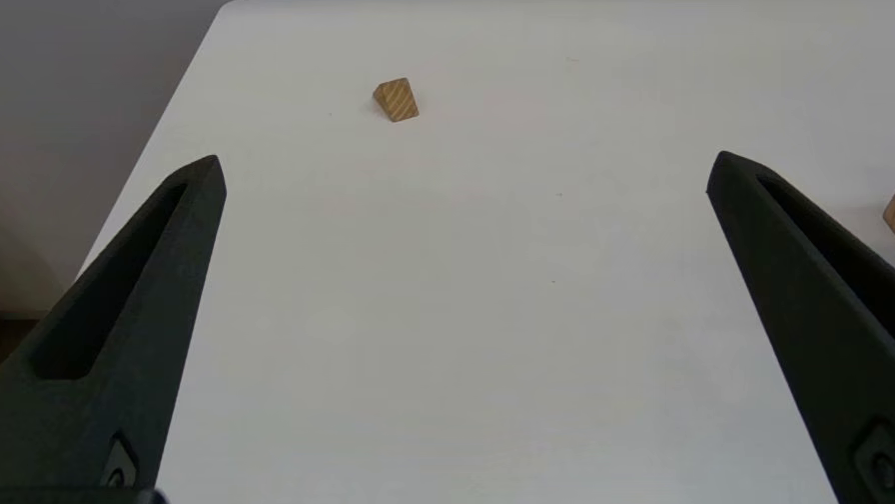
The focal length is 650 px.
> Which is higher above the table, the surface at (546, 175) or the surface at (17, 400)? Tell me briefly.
It's the surface at (17, 400).
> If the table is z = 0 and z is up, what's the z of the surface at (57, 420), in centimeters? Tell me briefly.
Its height is 26.0 centimeters.
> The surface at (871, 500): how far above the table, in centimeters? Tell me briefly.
Its height is 24.1 centimeters.
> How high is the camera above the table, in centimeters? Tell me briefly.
The camera is at 32.2 centimeters.
